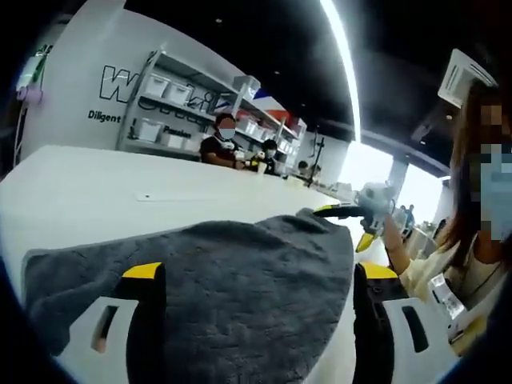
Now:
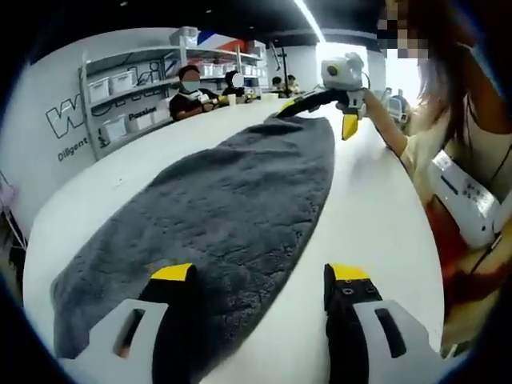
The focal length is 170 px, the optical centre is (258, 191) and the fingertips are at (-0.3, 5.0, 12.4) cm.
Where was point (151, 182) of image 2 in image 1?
[189, 228]
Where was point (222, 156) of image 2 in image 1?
[264, 238]
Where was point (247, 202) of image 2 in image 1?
[288, 295]
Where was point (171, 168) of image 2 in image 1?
[213, 225]
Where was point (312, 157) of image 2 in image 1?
[338, 267]
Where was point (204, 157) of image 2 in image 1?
[247, 231]
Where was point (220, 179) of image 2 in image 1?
[262, 261]
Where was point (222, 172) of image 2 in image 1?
[263, 254]
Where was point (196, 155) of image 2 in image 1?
[240, 225]
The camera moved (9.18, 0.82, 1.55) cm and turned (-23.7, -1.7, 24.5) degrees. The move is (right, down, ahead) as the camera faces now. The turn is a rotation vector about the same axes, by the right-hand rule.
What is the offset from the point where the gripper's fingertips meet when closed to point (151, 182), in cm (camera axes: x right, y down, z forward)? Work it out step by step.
Same point in image 1: (189, 228)
Lens distortion: too large to triangulate
Depth by eye ≈ 24.9 cm
Right of the camera ≈ -18.4 cm
Down from the camera ≈ -1.5 cm
Offset = (right, down, depth) - fingertips = (-18.4, -1.5, 24.9) - (-0.3, 5.0, 12.4) = (-18.1, -6.5, 12.5) cm
Would the fingertips close on that exact spot? no
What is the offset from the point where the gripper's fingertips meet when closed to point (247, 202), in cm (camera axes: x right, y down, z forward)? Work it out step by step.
Same point in image 1: (288, 295)
Lens distortion: too large to triangulate
Depth by eye ≈ 19.9 cm
Right of the camera = (x - centre x) × depth / focal length = (247 - 258) × 19.9 / 170 = -1.3 cm
Down from the camera = (y - centre y) × depth / focal length = (202 - 191) × 19.9 / 170 = 1.3 cm
Offset = (right, down, depth) - fingertips = (-1.3, 1.3, 19.9) - (-0.3, 5.0, 12.4) = (-1.0, -3.7, 7.5) cm
Would the fingertips close on that exact spot? no
